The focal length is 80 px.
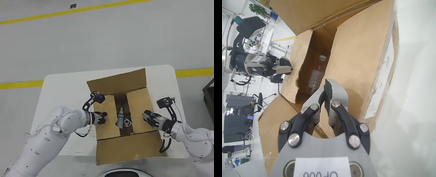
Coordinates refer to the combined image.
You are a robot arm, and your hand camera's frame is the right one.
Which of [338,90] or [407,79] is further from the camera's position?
[407,79]

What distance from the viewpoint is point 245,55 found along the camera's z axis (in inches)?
8.16

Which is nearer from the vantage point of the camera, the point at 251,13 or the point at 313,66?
the point at 313,66

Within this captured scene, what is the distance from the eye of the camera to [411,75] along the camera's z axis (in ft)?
0.584

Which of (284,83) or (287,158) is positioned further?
(284,83)

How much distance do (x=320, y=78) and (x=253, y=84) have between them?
5.354 m

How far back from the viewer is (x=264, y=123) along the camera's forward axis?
0.226 meters

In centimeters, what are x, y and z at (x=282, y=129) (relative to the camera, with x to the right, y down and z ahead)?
(-3.6, 3.6, 6.2)

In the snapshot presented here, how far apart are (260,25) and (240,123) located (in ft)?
16.135

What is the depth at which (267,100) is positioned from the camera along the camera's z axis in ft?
9.172

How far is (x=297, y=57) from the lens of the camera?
266 mm

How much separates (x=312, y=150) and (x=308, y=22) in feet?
0.911

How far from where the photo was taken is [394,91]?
198mm

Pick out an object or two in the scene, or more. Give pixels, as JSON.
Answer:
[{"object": "clear ribbed plastic bottle", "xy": [318, 74]}]

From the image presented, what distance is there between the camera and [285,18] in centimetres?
24.8

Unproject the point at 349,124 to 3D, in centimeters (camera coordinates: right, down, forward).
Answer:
(1.9, 3.4, 6.7)

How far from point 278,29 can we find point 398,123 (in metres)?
4.975

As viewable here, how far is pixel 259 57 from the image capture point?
0.224m
